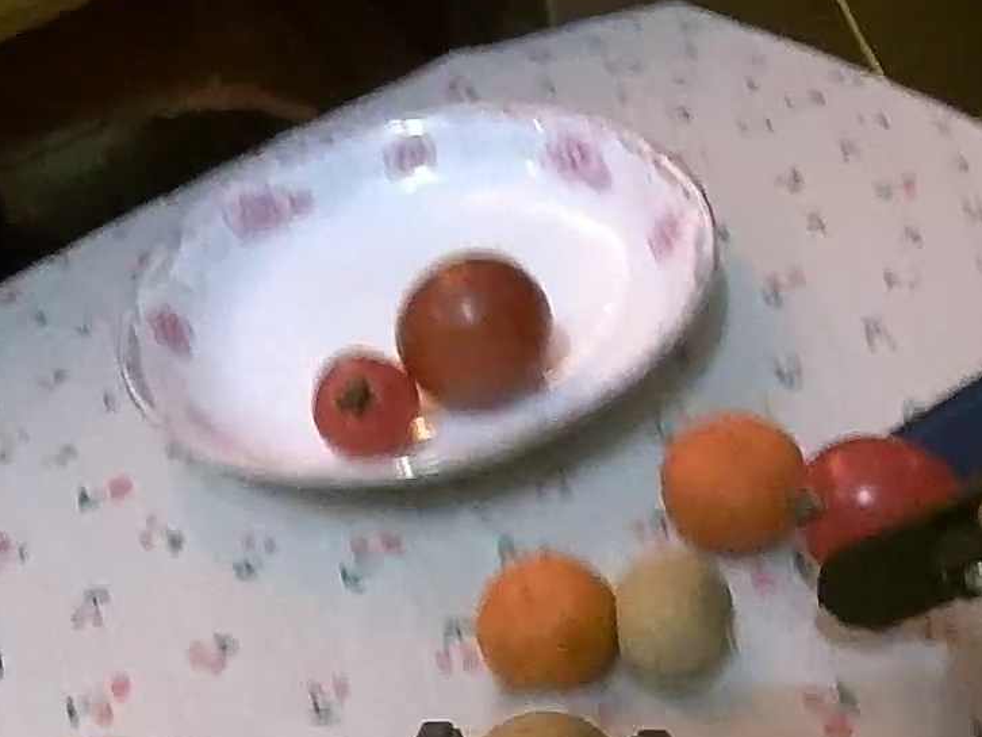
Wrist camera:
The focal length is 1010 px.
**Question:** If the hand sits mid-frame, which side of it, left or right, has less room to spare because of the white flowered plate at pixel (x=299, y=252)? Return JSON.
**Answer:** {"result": "left"}

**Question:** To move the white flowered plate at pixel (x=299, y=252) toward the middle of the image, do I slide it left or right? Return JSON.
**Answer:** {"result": "right"}

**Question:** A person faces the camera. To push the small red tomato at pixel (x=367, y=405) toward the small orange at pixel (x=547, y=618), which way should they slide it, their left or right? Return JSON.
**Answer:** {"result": "left"}

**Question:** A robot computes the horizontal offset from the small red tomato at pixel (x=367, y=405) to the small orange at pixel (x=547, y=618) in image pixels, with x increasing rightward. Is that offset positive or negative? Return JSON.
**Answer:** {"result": "positive"}

